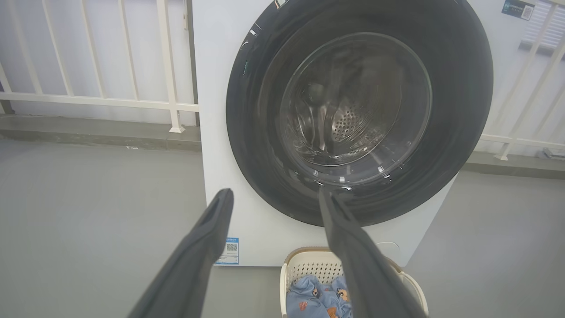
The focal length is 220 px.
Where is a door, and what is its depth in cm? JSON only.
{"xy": [459, 110], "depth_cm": 39.0}
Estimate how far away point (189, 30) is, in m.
1.074
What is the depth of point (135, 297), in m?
0.514
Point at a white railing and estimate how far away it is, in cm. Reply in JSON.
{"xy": [97, 102], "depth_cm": 119.6}
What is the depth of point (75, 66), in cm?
110.3
